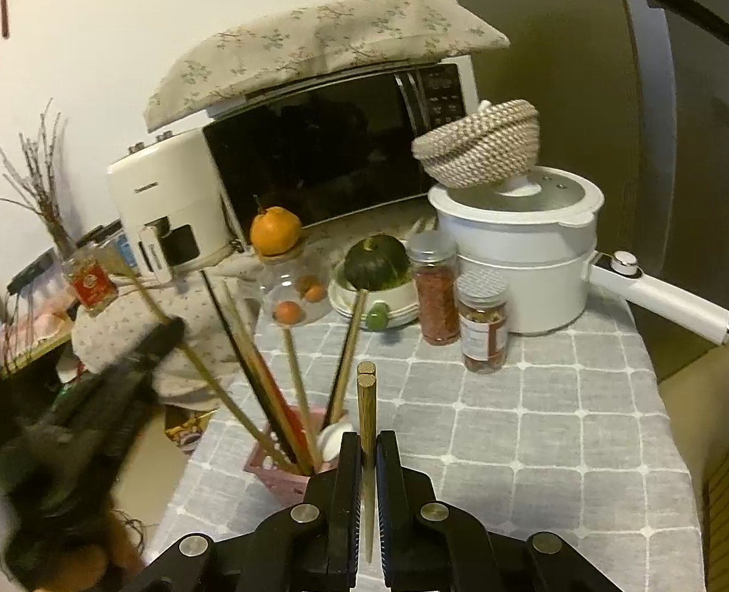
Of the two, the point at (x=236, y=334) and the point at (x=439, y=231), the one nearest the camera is the point at (x=236, y=334).
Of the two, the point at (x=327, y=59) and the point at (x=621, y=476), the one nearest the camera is the point at (x=621, y=476).
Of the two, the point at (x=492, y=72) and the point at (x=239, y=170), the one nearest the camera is the point at (x=239, y=170).
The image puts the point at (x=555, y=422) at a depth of 34 cm.
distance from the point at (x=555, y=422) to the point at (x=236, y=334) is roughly 34 cm
